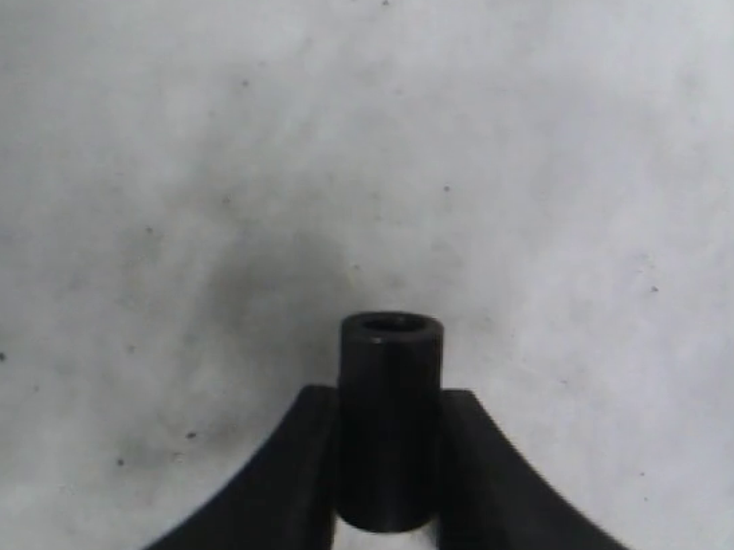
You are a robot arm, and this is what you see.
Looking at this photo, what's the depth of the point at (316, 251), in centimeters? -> 13
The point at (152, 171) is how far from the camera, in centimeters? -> 11
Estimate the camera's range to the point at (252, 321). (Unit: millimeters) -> 128
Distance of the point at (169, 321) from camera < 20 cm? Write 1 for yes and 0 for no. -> 1
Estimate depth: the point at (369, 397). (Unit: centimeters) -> 11
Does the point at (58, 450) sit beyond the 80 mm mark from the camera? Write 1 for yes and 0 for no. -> 1
